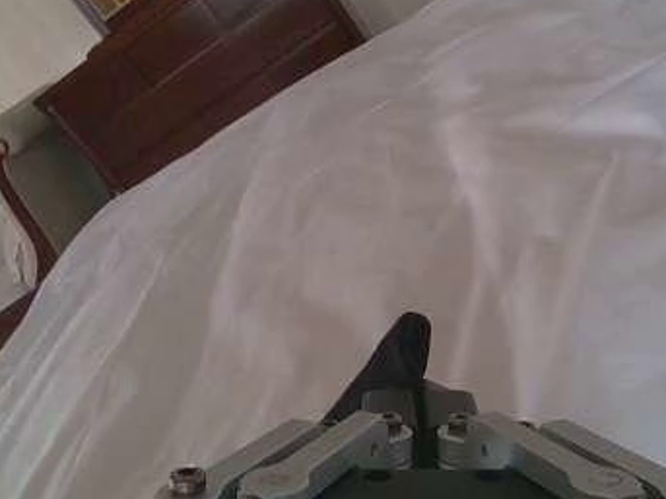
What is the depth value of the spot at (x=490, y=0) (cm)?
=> 104.0 cm
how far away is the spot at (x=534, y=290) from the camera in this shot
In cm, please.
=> 43.6 cm
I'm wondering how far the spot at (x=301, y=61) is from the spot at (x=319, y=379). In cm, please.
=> 246.0 cm
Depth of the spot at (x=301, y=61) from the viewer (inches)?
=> 111.7 in
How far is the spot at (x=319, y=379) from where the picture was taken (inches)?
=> 20.1 in
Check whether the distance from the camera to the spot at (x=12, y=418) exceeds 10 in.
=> yes
